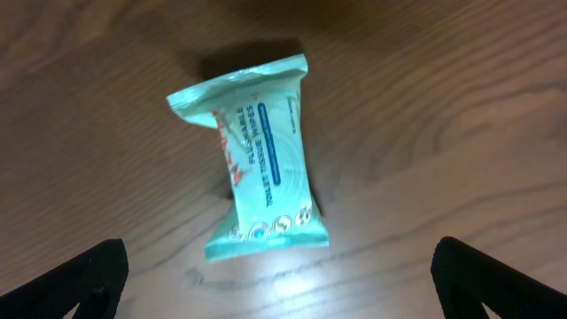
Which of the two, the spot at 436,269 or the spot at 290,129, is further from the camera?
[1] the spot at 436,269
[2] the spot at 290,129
2
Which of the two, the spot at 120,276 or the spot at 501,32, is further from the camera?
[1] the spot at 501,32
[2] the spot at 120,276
1
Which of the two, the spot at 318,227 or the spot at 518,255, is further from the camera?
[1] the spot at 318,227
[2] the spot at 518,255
2
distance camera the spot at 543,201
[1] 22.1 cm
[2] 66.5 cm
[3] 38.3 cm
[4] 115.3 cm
1
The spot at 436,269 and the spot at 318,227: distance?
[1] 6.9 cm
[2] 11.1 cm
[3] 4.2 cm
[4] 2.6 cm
2
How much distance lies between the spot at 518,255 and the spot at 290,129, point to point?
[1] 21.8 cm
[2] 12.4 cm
1
